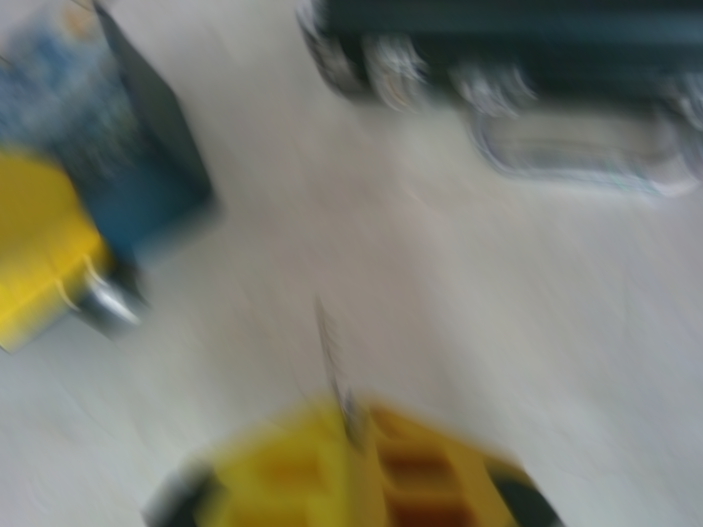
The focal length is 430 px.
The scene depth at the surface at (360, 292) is 23.3 cm.
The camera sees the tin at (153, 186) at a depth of 22.9 cm.
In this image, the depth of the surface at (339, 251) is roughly 24.4 cm.
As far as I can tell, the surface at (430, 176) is 24.4 cm from the camera.
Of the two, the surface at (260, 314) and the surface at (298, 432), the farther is the surface at (260, 314).
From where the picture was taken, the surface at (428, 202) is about 23.9 cm away.
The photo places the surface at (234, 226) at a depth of 26.7 cm.
